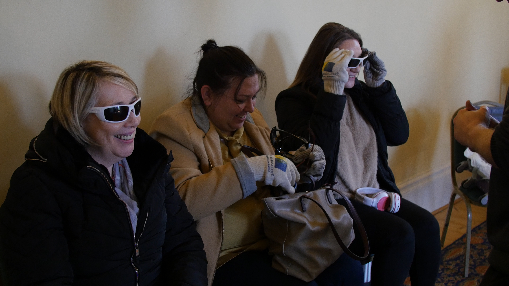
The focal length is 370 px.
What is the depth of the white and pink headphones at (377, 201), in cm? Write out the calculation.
Endpoints: (355, 193), (400, 204)
Real size ≈ 21.7 cm
Size in pixels = √((400 − 355)² + (204 − 193)²) = 46 px
Distance = focal length × real size ÷ size in pixels = 370 × 21.7 ÷ 46 = 174.5 cm
